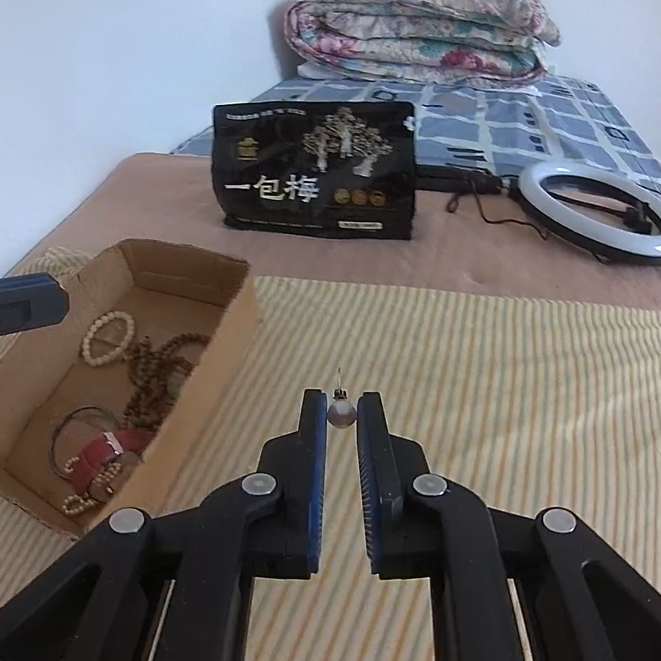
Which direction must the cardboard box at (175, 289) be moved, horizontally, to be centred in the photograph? Right.
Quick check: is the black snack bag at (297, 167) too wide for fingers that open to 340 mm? No.
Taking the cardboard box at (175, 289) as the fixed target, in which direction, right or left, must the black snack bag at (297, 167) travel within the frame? Left.
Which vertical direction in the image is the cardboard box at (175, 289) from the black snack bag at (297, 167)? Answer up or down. Down.
